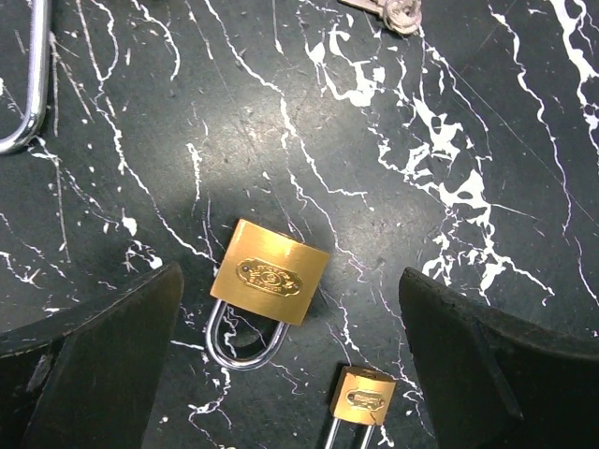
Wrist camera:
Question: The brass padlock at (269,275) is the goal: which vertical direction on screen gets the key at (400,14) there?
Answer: down

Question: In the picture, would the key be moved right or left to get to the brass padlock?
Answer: left

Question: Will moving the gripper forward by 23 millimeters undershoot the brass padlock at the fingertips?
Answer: nope

